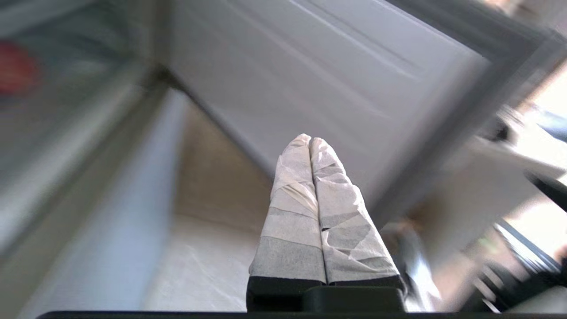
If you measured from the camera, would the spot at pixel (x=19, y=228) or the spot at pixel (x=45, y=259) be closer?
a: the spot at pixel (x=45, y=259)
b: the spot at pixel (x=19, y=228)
b: the spot at pixel (x=19, y=228)
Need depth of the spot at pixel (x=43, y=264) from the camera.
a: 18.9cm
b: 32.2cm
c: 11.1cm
b: 32.2cm
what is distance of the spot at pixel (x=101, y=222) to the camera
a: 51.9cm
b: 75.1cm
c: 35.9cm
c: 35.9cm
